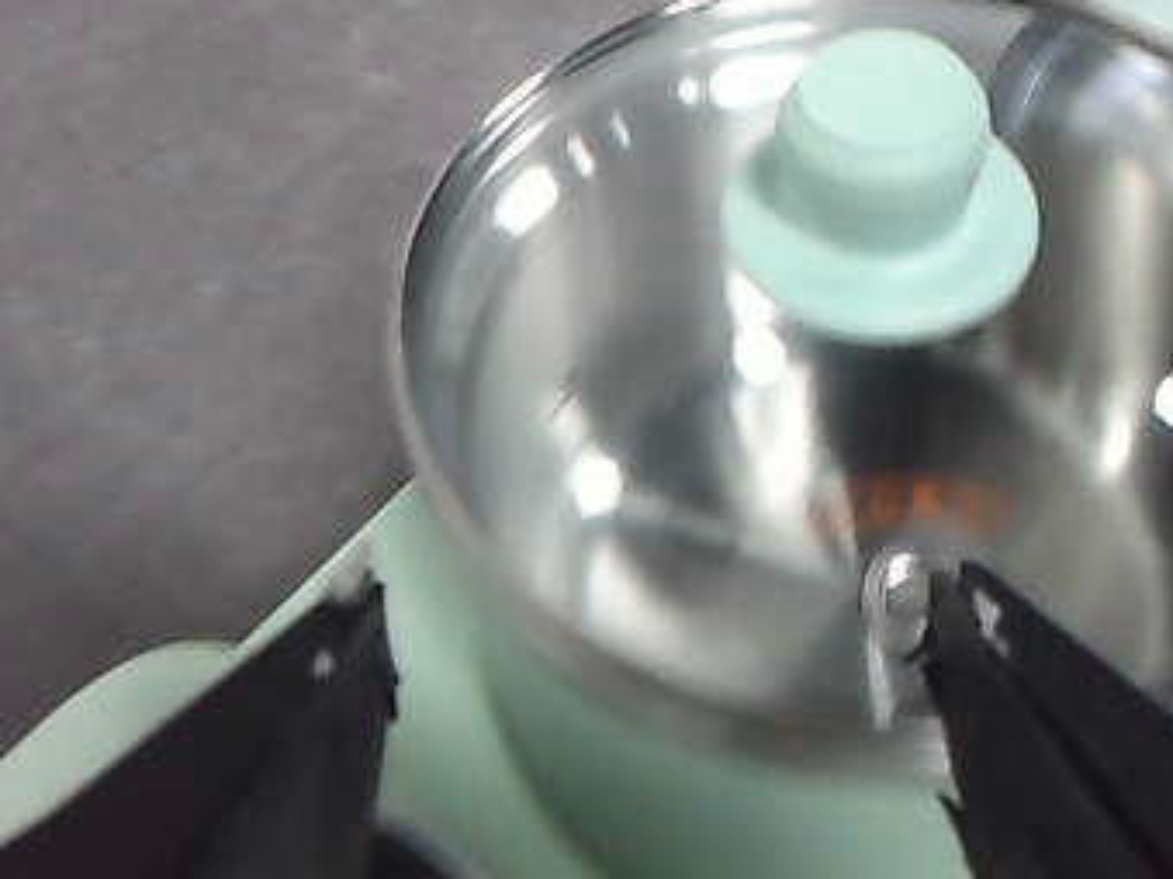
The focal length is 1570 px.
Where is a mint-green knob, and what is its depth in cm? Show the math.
Position in the image: (880, 209)
Opposite edges: (790, 314), (985, 93)
Size in the image = √((985 − 790)² + (314 − 93)²) = 295 px
Real size ≈ 4.3 cm
Distance from the camera = focal length × real size / size in the image = 1570 × 4.3 / 295 = 22.9 cm
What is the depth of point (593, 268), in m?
0.288
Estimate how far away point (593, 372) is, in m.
0.282
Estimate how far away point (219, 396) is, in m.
0.437
